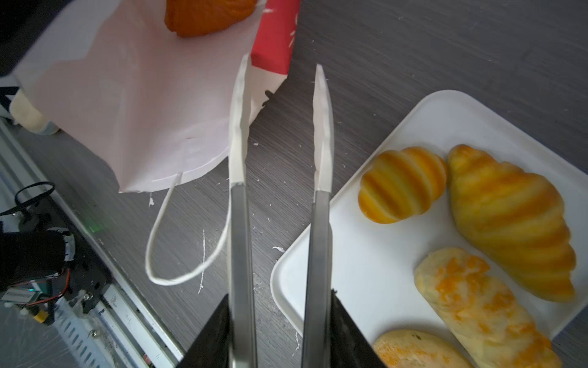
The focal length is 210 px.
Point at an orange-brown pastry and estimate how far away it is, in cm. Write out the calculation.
Location: (403, 183)
Edge pixels: (397, 151), (407, 217)
Size in pixels = sqrt((407 - 397)^2 + (217 - 151)^2) = 67 px
Real size ≈ 6.4 cm
Depth = focal length * real size / size in pixels = 210 * 6.4 / 67 = 20.1 cm
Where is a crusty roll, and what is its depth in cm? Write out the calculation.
Location: (472, 300)
Edge pixels: (458, 340), (513, 296)
Size in pixels = sqrt((513 - 458)^2 + (340 - 296)^2) = 70 px
Real size ≈ 5.8 cm
Depth = focal length * real size / size in pixels = 210 * 5.8 / 70 = 17.4 cm
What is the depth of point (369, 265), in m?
0.235
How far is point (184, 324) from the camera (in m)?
0.276
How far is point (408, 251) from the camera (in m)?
0.229
